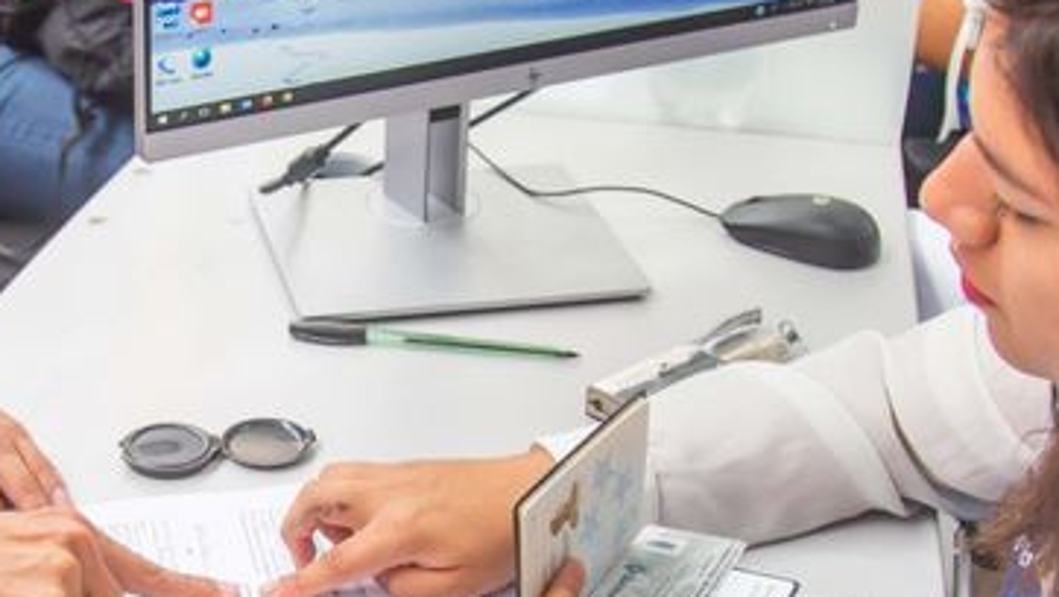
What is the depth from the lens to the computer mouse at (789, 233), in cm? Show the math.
Edge pixels: (719, 209), (881, 249)
Physical size across the line of sight ~ 14.2 cm
Size in pixels = sqrt((881 - 719)**2 + (249 - 209)**2) = 167 px
Focal length ~ 1920 px
Distance = focal length * physical size / size in pixels = 1920 * 14.2 / 167 = 163.3 cm
